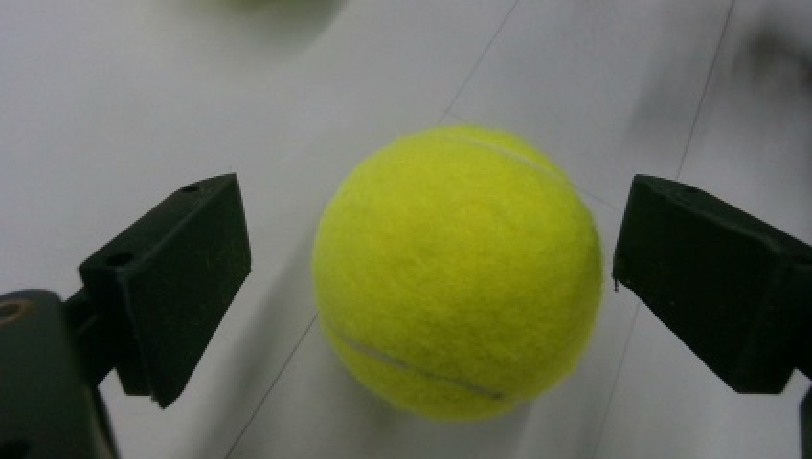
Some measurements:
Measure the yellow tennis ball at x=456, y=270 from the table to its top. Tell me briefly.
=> I'd say 6.4 centimetres.
